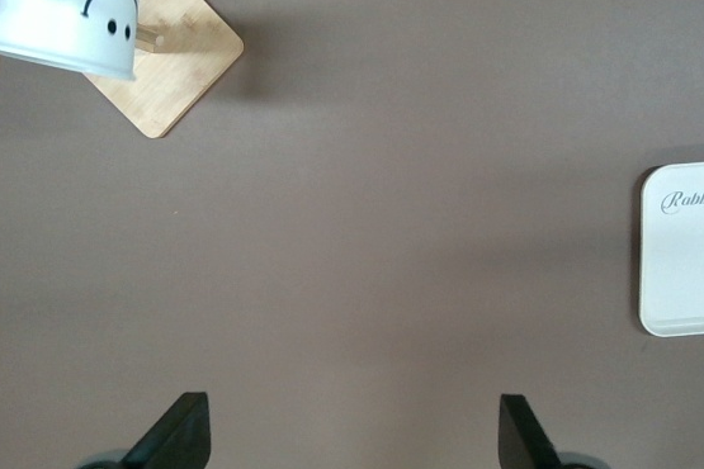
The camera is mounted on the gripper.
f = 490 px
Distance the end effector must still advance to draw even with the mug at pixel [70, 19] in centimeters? 14.8
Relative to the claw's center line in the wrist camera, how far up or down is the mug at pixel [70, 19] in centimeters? up: 18.1
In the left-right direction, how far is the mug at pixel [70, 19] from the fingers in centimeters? left: 18.2
